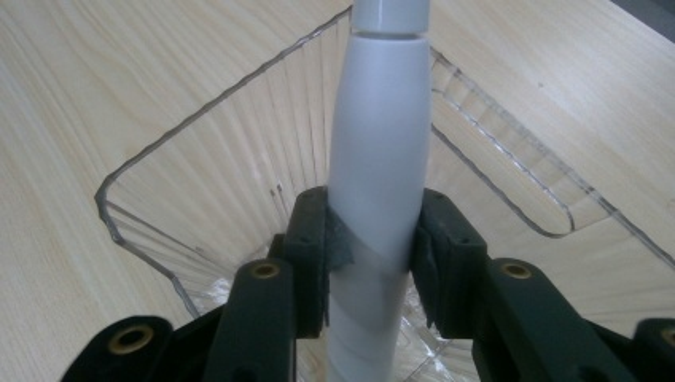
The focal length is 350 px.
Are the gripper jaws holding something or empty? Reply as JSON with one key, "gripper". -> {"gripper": "holding"}
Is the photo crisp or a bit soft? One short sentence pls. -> The photo is a bit soft and lacks fine detail.
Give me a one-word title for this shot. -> Grasp
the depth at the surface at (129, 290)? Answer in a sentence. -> I'd estimate 17.4 cm.
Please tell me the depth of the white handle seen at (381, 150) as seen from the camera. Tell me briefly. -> Approximately 8.1 cm.
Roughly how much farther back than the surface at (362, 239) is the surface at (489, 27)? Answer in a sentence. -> I'd say 16.1 cm.
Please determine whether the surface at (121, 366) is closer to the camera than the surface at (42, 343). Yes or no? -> yes
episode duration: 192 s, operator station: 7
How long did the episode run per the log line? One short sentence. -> The episode ran for 192 s.
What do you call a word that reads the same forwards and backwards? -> A palindrome
